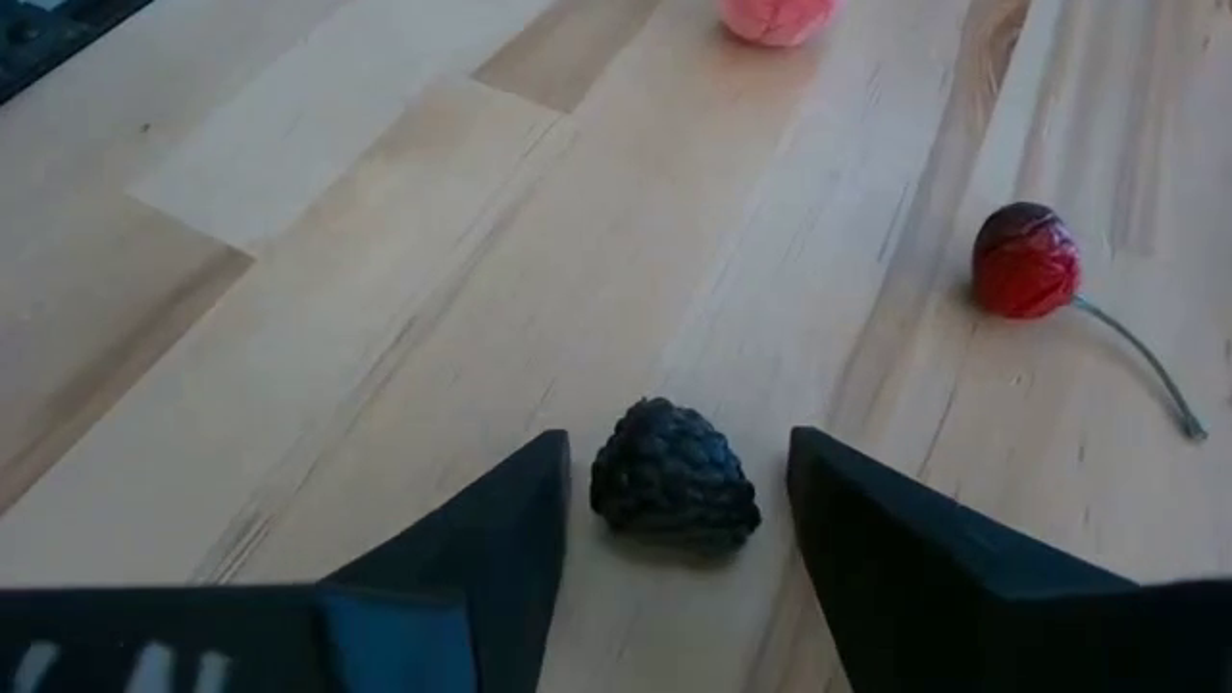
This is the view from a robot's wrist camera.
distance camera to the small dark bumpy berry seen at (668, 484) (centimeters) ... 9.6
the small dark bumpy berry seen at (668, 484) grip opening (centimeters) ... 2.5
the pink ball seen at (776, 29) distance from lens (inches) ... 6.1
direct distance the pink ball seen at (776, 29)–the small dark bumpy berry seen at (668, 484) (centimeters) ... 12.1
